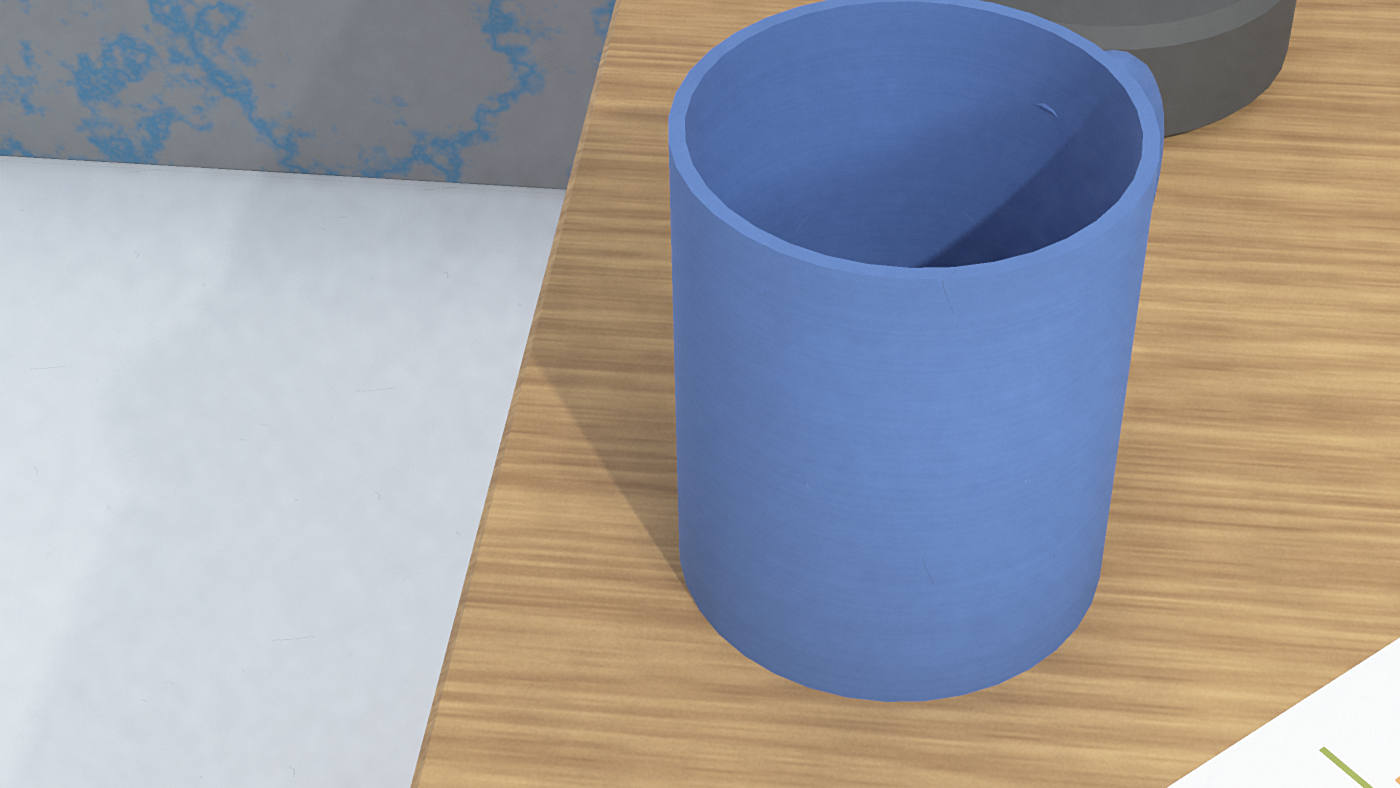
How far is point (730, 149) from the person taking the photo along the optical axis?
0.46 metres

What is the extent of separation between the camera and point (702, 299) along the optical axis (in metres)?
0.42

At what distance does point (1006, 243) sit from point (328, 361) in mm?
1194

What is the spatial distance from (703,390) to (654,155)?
17.1cm

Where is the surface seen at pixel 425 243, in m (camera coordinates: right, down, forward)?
(-0.199, -0.109, 1.734)

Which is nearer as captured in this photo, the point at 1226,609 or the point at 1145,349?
the point at 1226,609

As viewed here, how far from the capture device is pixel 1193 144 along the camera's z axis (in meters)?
0.60

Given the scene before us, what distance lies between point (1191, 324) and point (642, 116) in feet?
0.50

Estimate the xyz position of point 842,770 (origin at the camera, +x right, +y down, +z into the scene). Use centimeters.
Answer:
(2.7, 7.1, 45.2)

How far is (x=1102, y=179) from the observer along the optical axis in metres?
0.45

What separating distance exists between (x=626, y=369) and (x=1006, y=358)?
0.15 metres

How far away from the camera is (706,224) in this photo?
412mm

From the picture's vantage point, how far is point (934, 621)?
449 mm

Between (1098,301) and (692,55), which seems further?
(692,55)

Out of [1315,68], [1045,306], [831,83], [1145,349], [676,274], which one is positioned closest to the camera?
[1045,306]

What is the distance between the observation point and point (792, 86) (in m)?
0.46

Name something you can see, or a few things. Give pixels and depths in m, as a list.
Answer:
- mug (893, 397): 0.412 m

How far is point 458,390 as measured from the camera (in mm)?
1614
